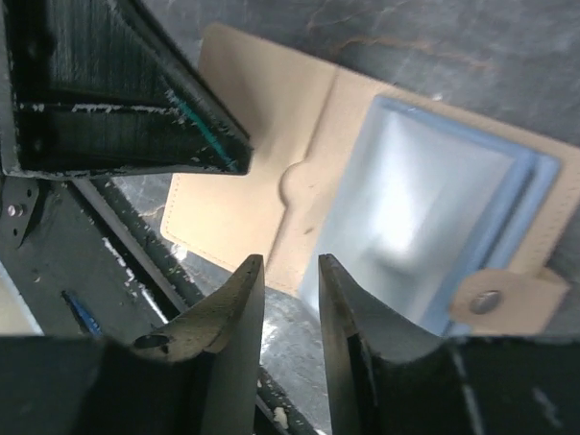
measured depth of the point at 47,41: 12 cm.
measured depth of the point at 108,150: 15 cm.
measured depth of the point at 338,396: 9 cm.
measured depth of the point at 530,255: 14 cm.
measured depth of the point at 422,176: 16 cm.
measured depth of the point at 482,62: 15 cm.
